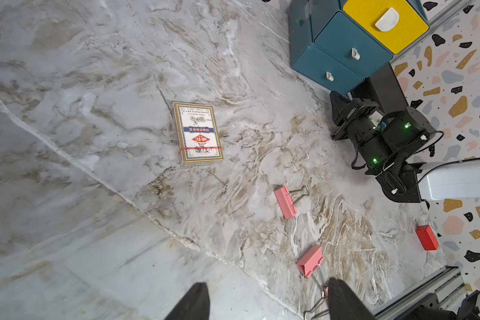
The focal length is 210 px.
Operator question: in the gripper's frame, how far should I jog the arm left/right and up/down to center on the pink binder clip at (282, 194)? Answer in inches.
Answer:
Go 0.9 inches to the right and 4.3 inches down.
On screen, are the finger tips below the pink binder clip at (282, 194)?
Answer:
Yes.
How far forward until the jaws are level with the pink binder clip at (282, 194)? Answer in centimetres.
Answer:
Estimated 24.5 centimetres.
